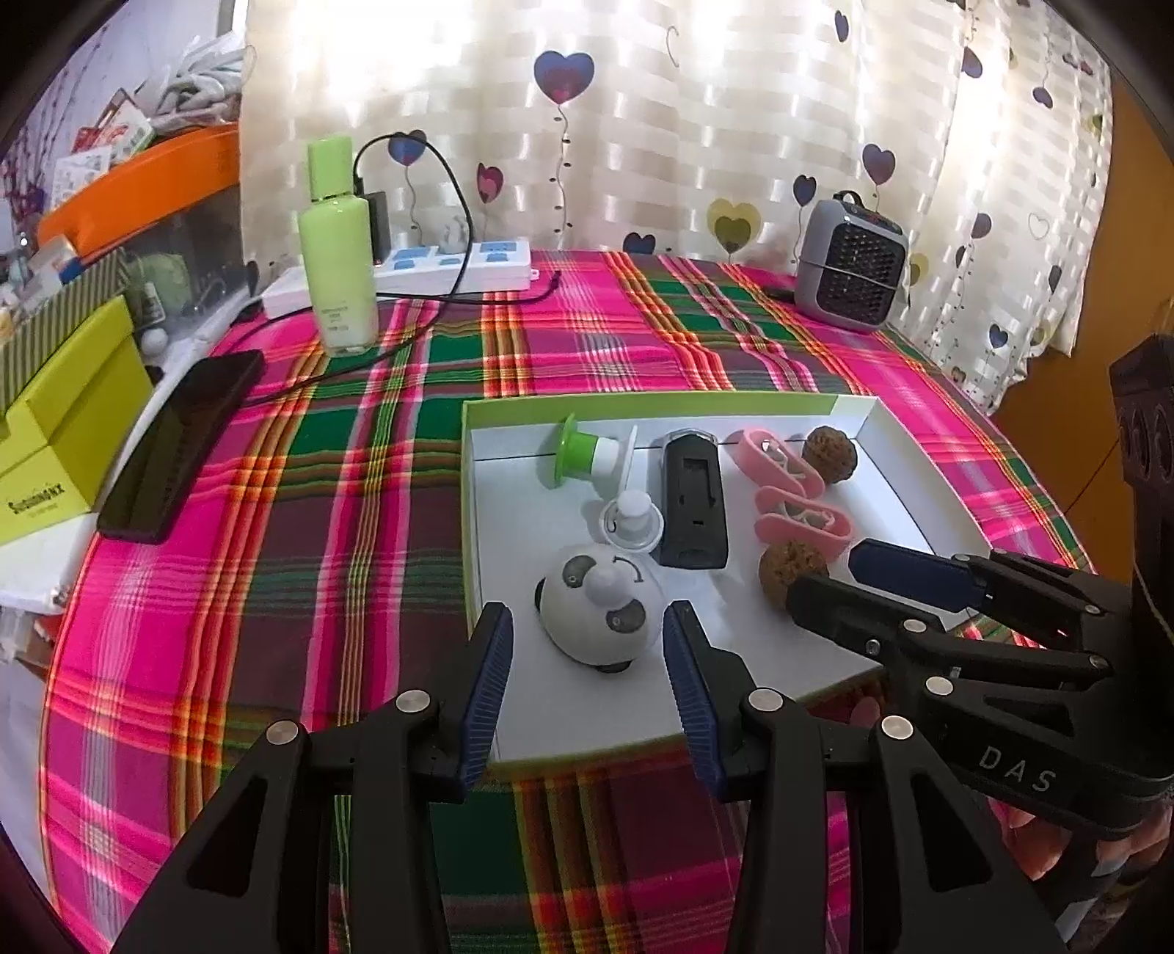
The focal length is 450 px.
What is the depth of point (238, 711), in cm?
11.7
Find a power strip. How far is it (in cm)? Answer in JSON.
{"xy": [499, 269], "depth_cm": 33.7}
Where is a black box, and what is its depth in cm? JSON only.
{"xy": [690, 500], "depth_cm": 17.9}
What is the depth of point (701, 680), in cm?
8.4
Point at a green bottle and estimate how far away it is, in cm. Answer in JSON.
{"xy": [338, 250], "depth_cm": 21.7}
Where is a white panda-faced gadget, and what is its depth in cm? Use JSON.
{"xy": [599, 613], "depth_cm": 14.3}
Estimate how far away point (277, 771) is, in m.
0.053
